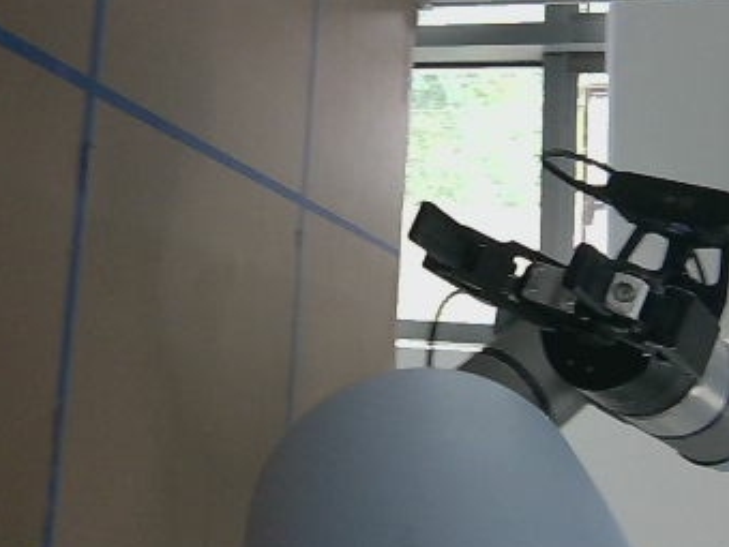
The spot at <234, 337> farther than the spot at <52, 230> by? Tell me briefly.
Answer: Depth difference is 24 cm.
Could you estimate how far the spot at <144, 86> is from the camera? Tell me briefly.
Answer: The spot at <144, 86> sits about 77 cm away.
how far away is the spot at <39, 282> from the spot at <52, 230>
Tell me briefly.
Answer: That's roughly 4 cm.
depth from camera for the spot at <86, 28>
Tell me briefly.
Answer: About 71 cm from the camera.
